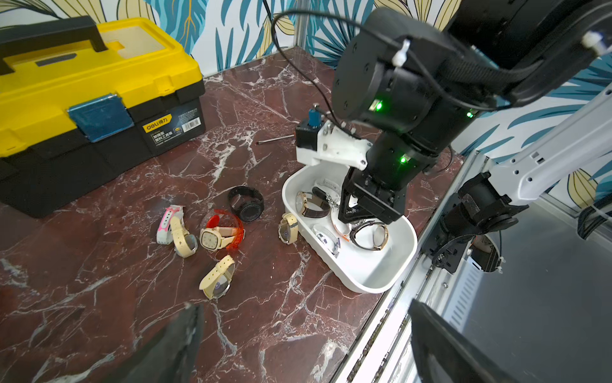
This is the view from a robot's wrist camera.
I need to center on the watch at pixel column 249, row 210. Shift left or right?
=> Left
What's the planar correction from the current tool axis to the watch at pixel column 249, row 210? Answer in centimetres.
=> Left 10.4cm; down 12.4cm
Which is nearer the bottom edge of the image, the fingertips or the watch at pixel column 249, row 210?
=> The fingertips
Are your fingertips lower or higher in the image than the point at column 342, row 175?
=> Lower
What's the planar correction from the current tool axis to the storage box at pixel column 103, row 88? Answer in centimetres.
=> Left 30.4cm; up 7.1cm
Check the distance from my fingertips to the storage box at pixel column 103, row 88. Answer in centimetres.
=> About 42.6cm
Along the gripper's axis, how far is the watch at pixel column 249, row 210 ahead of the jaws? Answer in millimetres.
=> About 280mm
